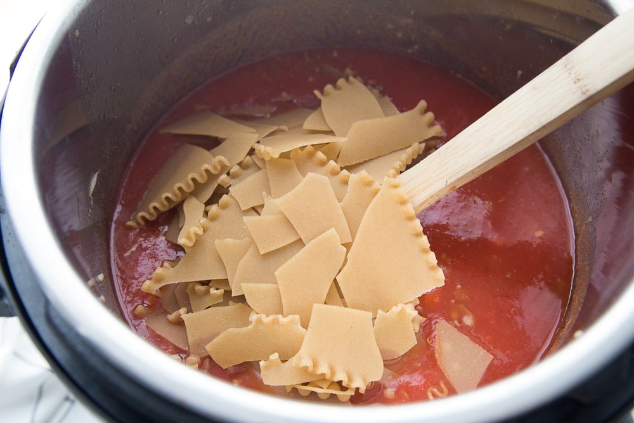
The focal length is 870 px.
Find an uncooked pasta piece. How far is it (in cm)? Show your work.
Pixel: (388, 255)
Edges: (375, 314), (397, 181)
Apparent size = √((397 − 375)² + (314 − 181)²) = 135 px
True size ≈ 5.5 cm
Depth = focal length × true size ÷ apparent size = 870 × 5.5 ÷ 135 = 35.4 cm
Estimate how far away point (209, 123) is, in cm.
42.4
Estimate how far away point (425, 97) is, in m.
0.441
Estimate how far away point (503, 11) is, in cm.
40.9
